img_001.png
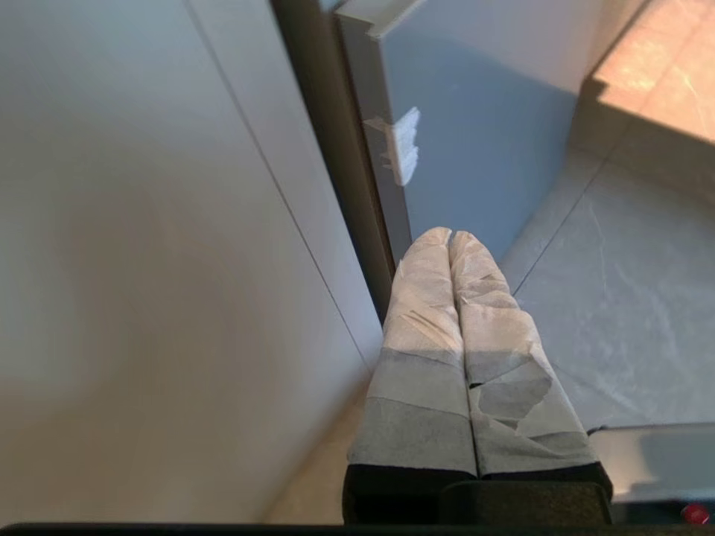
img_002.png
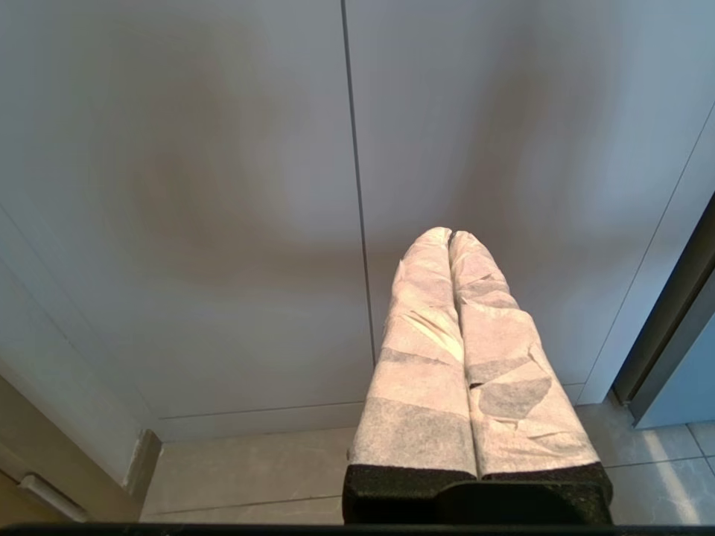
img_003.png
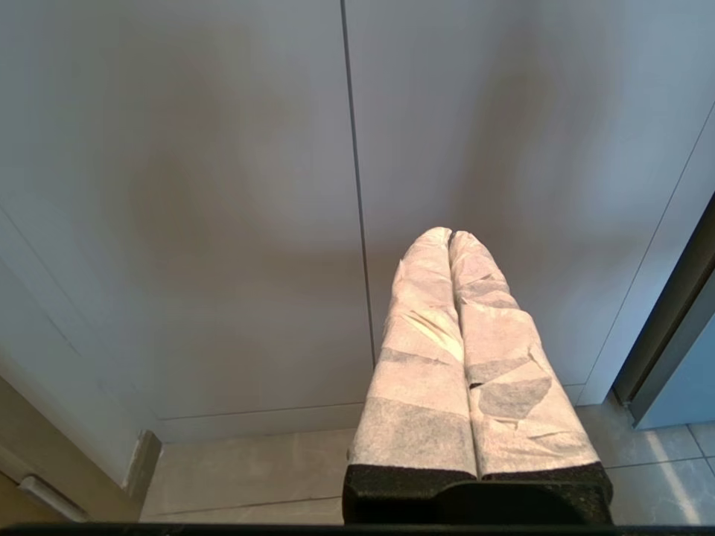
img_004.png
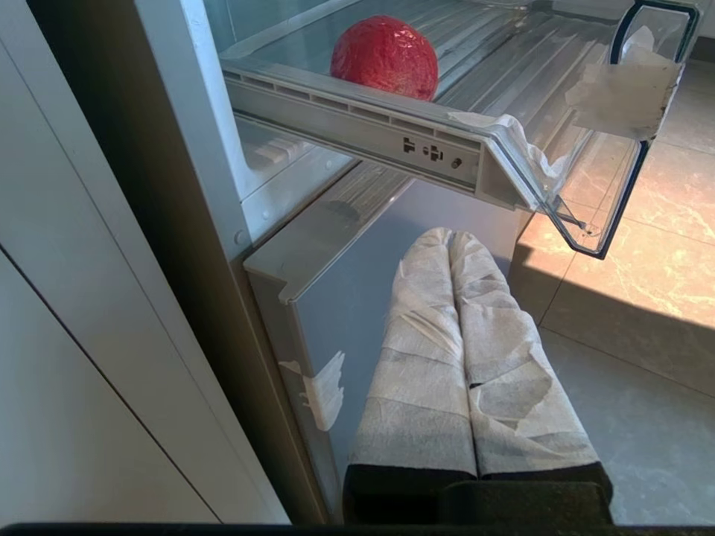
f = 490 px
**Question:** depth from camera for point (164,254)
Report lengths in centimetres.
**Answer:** 37.3 centimeters

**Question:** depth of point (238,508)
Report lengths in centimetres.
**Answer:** 55.5 centimeters

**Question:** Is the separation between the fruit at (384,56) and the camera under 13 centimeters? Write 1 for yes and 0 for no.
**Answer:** 0

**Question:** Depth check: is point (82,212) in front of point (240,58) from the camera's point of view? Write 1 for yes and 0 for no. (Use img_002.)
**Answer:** 0

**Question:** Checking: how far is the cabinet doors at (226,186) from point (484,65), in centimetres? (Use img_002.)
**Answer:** 35.3 centimeters

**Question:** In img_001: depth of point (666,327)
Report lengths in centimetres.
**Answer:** 103.1 centimeters

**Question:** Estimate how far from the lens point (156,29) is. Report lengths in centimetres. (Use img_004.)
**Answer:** 24.5 centimeters

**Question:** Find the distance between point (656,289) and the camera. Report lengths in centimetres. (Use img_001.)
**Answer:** 108.2 centimeters

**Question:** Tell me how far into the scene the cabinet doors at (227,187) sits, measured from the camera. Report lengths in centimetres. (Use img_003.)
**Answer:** 64.9 centimeters

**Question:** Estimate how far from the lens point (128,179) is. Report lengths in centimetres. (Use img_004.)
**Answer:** 32.8 centimeters

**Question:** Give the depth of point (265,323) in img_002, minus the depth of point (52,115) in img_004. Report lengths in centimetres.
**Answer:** 60.7 centimeters

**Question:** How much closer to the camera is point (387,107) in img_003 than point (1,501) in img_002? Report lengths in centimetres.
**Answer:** 12.9 centimeters

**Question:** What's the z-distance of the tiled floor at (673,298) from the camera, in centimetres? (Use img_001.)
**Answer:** 106.3 centimeters

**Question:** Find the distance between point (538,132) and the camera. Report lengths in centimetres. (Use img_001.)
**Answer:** 92.1 centimeters

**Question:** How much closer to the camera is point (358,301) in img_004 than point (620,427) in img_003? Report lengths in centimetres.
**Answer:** 65.7 centimeters

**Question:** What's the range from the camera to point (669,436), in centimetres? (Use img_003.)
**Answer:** 104.4 centimeters

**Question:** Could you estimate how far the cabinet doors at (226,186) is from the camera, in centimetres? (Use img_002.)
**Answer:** 64.8 centimeters

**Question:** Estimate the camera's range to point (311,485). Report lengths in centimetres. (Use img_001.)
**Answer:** 100.5 centimeters

